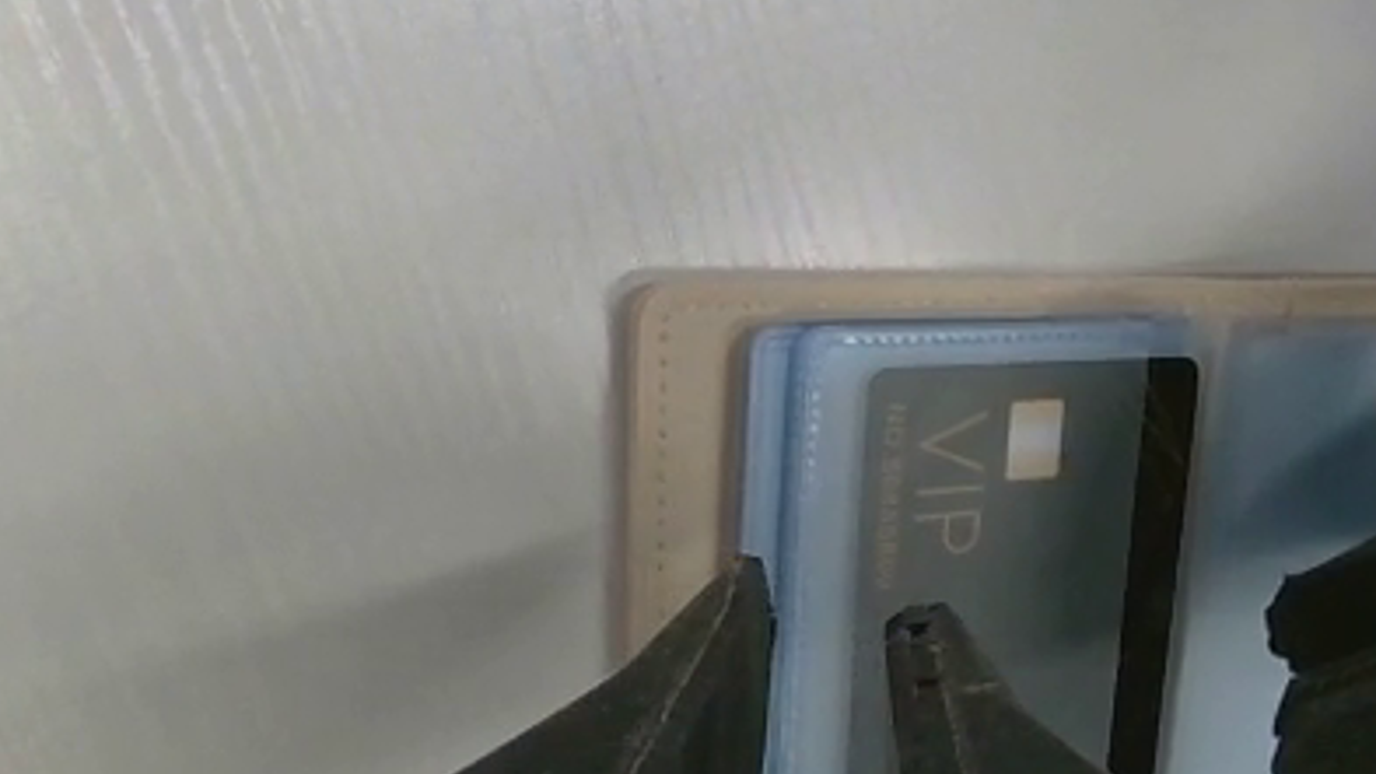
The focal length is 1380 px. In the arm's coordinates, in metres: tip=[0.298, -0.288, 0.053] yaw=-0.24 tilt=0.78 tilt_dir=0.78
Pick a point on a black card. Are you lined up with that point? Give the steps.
Black card: at (1027, 481)
Going straight down, the gripper lands at: (729, 568)
Error right in the picture ≈ 0.042 m
Error up in the picture ≈ 0.007 m
Picture right, in the arm's axes = (cos(yaw), sin(yaw)) = (cos(-0.24), sin(-0.24)) = (0.971, -0.238)
Picture up, in the arm's axes = (-sin(yaw), cos(yaw)) = (0.238, 0.971)
Move = error right · picture right + error up · picture up = 0.042 · (0.971, -0.238) + 0.007 · (0.238, 0.971) = (0.042, -0.003) m
New position = tip + move = (0.298, -0.288) + (0.042, -0.003) = (0.340, -0.291) m
Length of the move = √(0.042² + (-0.003)²) = 0.042 m
Lined up (within 0.02 m)? 0.042 ≥ 0.02, so no
